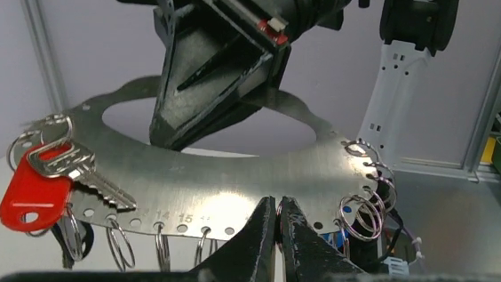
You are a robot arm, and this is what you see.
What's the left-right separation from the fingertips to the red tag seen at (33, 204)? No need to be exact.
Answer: left by 11 centimetres
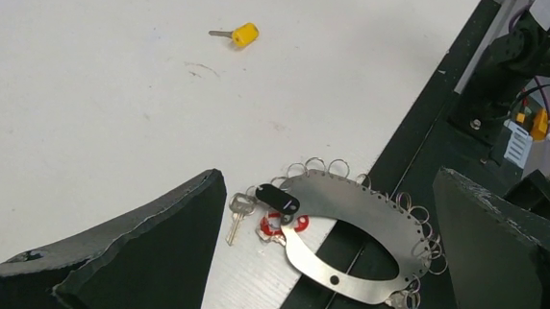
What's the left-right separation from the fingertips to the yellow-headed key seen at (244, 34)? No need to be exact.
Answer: left by 12 centimetres
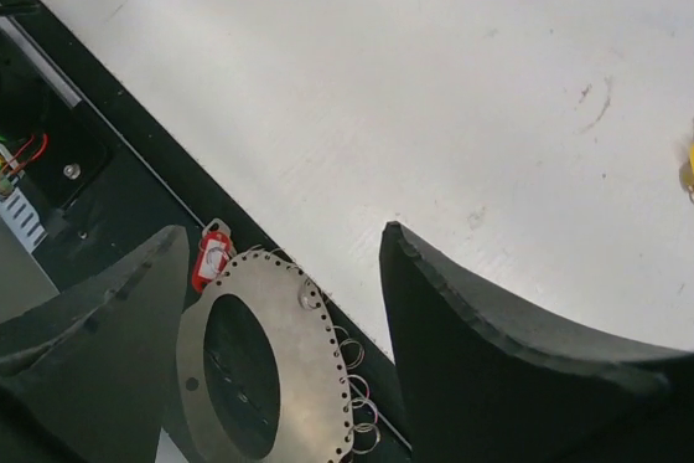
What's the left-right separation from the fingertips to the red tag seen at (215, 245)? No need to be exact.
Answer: left by 6 centimetres
